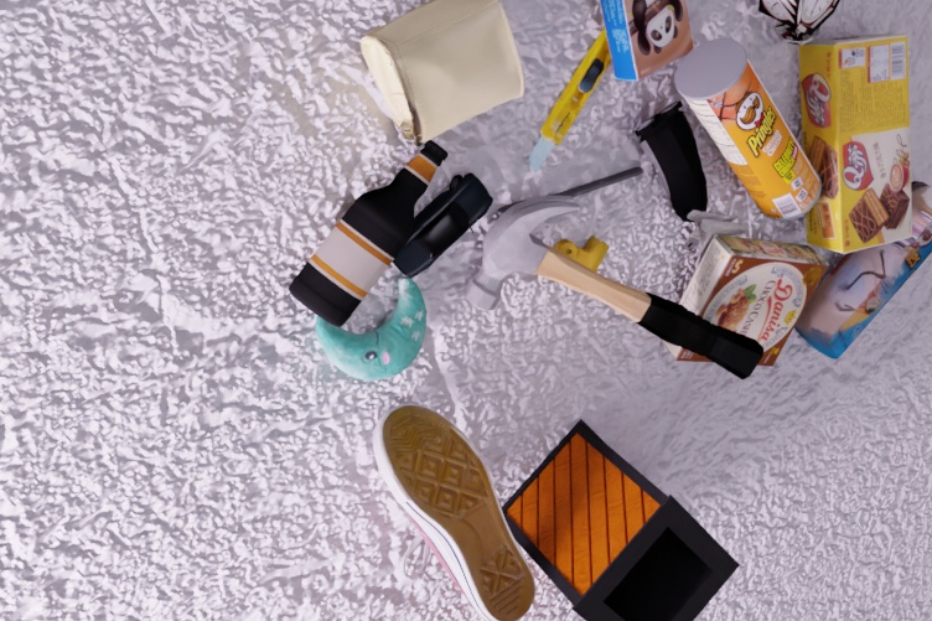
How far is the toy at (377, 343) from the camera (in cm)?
105.7
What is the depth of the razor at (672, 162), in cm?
116.6
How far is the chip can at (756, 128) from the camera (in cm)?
116.7
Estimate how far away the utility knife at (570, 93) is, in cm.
110.8
